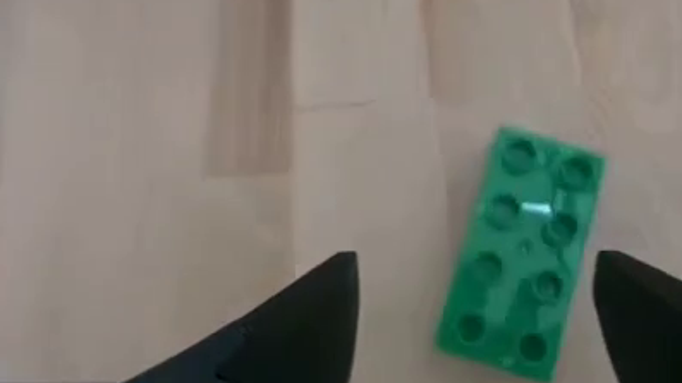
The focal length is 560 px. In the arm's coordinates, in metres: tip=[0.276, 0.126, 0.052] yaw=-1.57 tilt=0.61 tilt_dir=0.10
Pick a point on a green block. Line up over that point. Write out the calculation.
Green block: at (523, 279)
Spot straight below the gripper: (473, 285)
Offset right in the picture: about 0.013 m
Offset up in the picture: about 0.002 m
Picture right, in the arm's axes = (cos(yaw), sin(yaw)) = (cos(-1.57), sin(-1.57)) = (0.001, -1.000)
Picture up, in the arm's axes = (-sin(yaw), cos(yaw)) = (1.000, 0.001)
Move = offset right * picture right + offset up * picture up = 0.013 * (0.001, -1.000) + 0.002 * (1.000, 0.001) = (0.002, -0.013) m
Goal = tip + move = (0.276, 0.126) + (0.002, -0.013) = (0.278, 0.113) m
Distance to move = sqrt(0.002^2 + (-0.013)^2) = 0.013 m
Lined up to begin with (within 0.02 m)? 0.013 < 0.02, so yes
